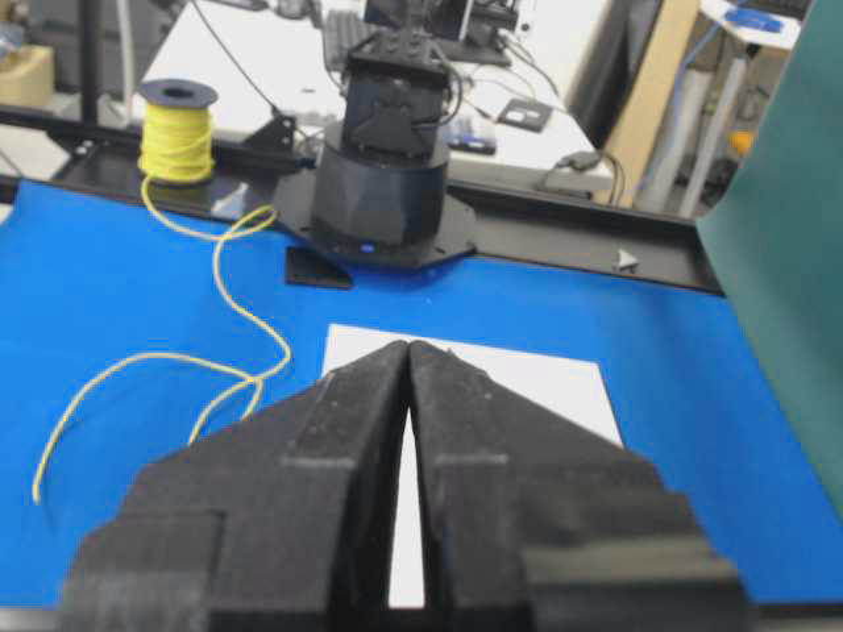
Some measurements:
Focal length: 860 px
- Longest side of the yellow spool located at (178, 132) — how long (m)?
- About 0.103 meters
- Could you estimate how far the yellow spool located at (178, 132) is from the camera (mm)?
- About 826 millimeters
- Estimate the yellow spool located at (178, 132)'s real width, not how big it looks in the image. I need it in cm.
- About 6.5 centimeters
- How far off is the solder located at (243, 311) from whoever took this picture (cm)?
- About 67.0 centimeters
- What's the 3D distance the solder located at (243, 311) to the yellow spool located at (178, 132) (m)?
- About 0.253 meters
